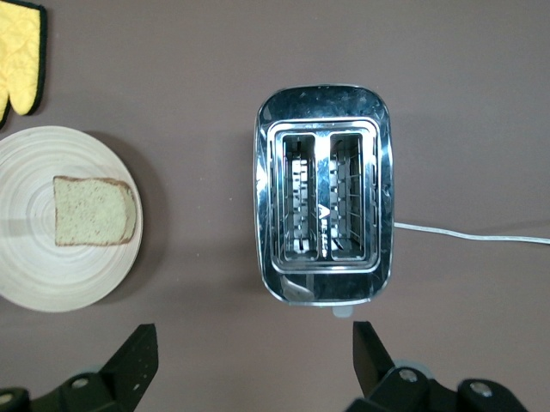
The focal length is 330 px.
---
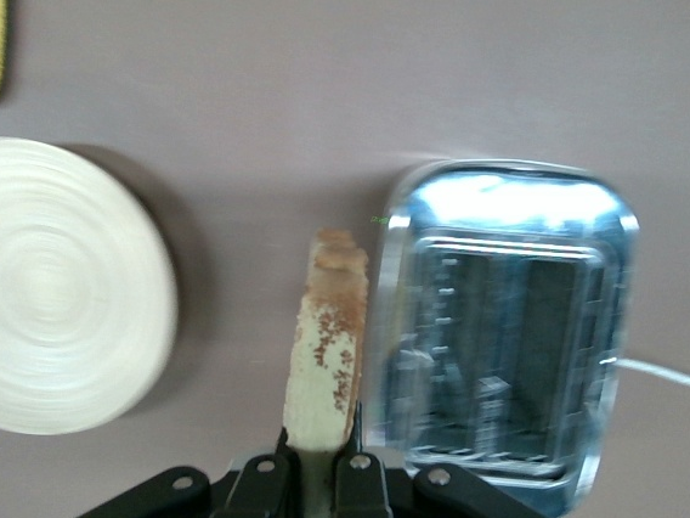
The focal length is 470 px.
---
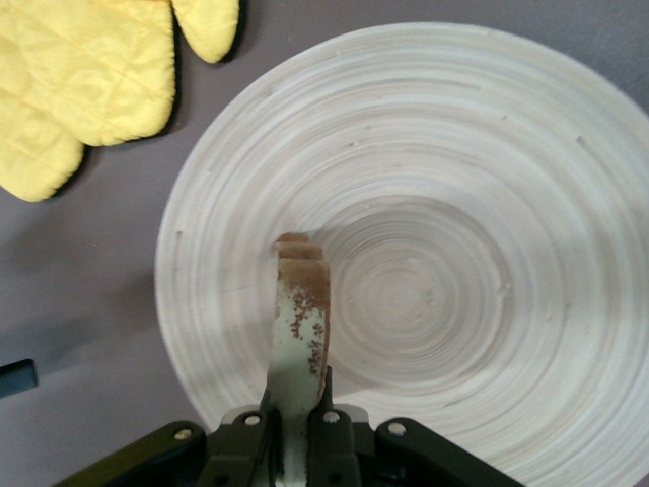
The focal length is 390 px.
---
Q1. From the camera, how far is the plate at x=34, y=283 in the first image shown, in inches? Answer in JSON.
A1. {"estimate_in": 22.0}

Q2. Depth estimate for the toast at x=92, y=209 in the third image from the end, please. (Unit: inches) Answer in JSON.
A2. {"estimate_in": 21.9}

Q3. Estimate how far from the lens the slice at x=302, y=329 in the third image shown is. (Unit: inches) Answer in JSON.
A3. {"estimate_in": 4.7}

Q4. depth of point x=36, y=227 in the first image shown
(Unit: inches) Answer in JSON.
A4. {"estimate_in": 22.4}

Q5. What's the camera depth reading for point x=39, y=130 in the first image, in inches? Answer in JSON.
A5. {"estimate_in": 20.8}

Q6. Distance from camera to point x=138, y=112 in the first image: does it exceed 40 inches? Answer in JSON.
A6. {"estimate": false}

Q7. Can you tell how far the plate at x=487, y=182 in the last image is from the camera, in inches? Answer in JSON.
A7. {"estimate_in": 8.5}

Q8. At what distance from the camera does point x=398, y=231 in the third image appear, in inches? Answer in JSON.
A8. {"estimate_in": 9.6}

